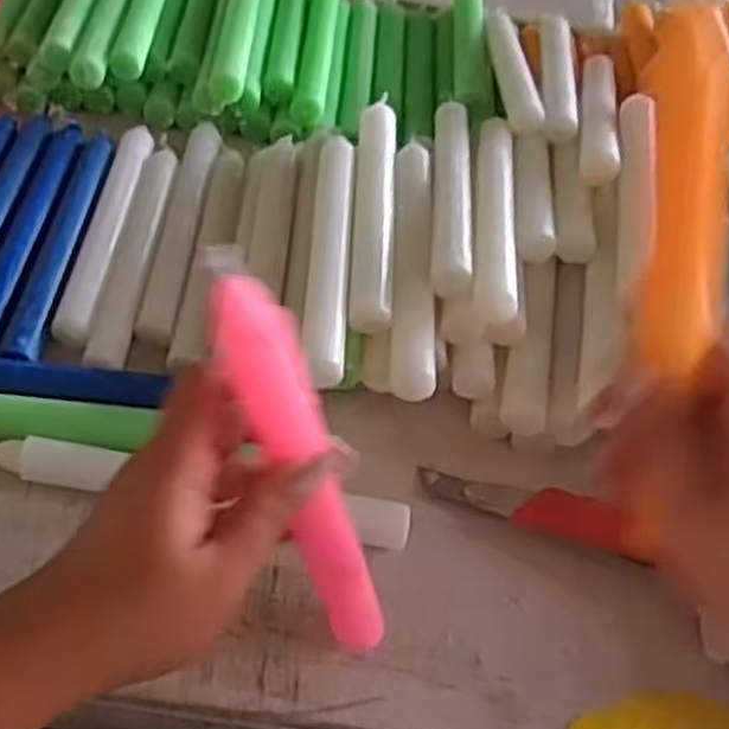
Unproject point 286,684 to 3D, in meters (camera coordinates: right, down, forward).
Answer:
(-0.035, 0.139, 0.408)

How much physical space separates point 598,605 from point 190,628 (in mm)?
232

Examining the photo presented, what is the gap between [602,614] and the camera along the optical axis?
0.458 metres

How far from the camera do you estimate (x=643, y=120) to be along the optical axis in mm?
626

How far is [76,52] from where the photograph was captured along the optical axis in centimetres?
59.3

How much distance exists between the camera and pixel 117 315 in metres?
0.504

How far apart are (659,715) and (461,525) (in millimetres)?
115

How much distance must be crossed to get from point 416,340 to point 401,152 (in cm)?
16.0

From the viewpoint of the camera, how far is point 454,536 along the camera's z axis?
467 mm

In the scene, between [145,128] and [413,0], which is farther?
[413,0]

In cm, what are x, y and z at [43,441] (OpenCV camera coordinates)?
(-15.8, 3.8, 44.1)

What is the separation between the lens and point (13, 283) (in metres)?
0.504

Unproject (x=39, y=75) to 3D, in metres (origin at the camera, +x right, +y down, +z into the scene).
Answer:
(-0.224, -0.200, 0.614)

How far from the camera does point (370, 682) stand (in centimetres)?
41.7

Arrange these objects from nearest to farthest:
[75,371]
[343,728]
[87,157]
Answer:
[343,728]
[75,371]
[87,157]

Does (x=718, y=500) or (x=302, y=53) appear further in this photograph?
(x=302, y=53)

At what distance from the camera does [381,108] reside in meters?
0.615

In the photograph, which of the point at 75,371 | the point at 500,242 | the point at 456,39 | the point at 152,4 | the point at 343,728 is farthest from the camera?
the point at 456,39

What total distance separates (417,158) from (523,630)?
28.9 cm

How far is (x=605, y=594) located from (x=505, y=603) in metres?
0.049

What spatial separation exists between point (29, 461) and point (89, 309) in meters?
0.106

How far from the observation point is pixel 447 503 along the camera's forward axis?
48.0 centimetres

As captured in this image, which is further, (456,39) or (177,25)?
(456,39)
